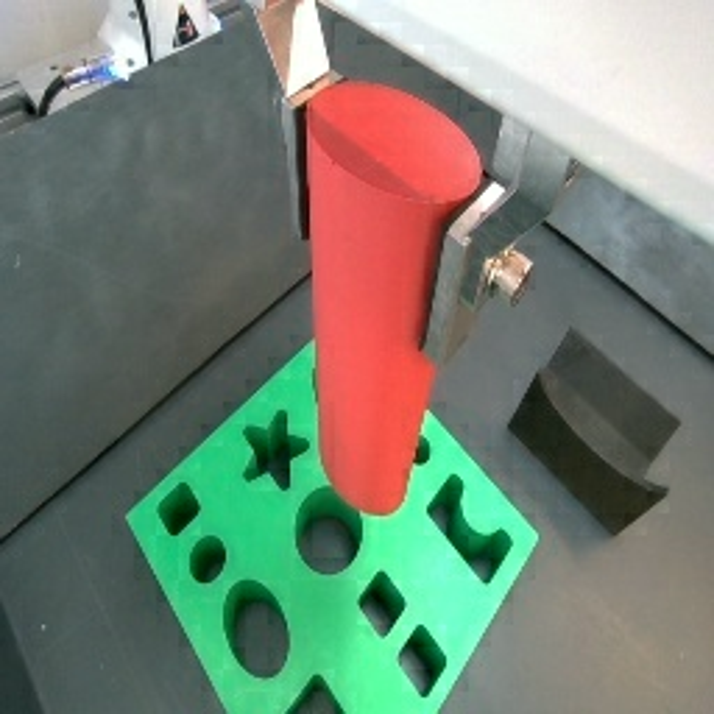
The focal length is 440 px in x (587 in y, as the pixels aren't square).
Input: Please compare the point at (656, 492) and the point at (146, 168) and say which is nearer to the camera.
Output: The point at (656, 492)
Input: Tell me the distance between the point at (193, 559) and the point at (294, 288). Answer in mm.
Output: Approximately 257mm
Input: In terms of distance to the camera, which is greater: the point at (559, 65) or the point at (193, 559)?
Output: The point at (193, 559)
